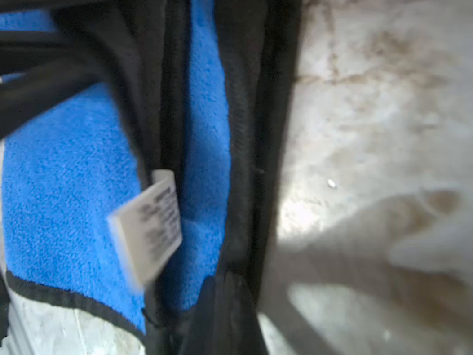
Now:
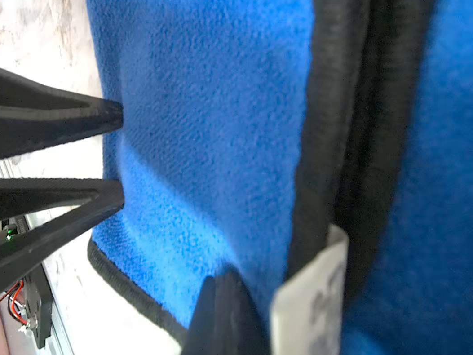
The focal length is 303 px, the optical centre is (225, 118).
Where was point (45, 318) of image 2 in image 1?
[1, 319]
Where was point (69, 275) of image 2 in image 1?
hidden
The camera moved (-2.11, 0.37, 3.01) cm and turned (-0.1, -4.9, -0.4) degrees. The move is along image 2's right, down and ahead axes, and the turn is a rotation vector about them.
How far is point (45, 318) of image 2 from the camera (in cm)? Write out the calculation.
In image 1: (1, 319)
Lens distortion: small, but non-square pixels can throw off triangulation
Depth ≈ 29.2 cm
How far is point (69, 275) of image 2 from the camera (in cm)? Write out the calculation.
In image 1: hidden, so can't triangulate
Depth ≈ 24.6 cm
